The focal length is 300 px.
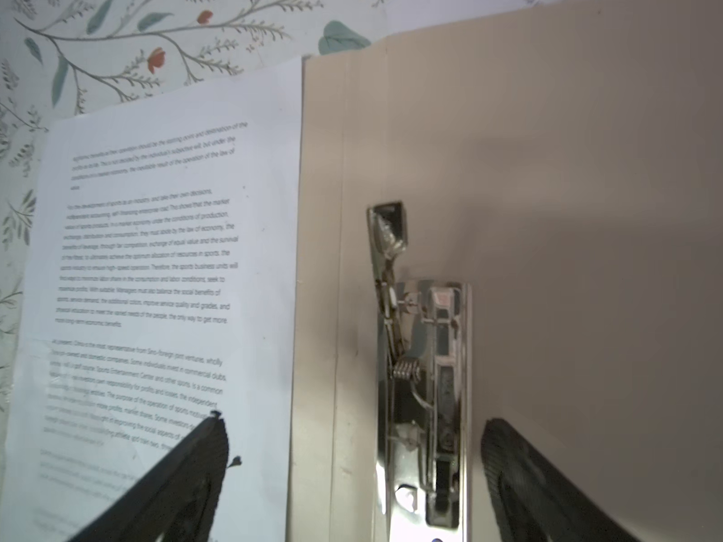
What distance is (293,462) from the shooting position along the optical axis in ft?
0.452

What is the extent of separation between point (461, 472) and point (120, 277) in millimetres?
206

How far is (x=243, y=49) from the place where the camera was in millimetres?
169

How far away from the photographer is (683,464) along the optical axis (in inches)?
3.99

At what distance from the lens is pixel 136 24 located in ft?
0.650

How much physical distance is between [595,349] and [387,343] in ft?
0.244

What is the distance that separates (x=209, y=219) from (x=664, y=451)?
0.208 m

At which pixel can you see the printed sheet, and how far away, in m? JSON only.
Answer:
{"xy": [169, 262], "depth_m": 0.169}

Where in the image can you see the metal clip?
[432, 375]

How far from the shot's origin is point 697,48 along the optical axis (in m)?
0.108

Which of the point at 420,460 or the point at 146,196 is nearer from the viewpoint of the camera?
the point at 420,460

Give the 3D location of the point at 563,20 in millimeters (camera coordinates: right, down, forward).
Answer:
(81, -94, 121)

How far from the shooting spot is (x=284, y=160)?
0.151 m

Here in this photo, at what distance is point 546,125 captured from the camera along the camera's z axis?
0.393 feet

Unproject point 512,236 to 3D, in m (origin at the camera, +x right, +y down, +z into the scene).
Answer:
(0.060, -0.013, 0.120)

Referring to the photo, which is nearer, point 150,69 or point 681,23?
point 681,23

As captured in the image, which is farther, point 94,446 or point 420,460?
point 94,446

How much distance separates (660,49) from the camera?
4.36 inches

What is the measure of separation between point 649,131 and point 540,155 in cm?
3.5
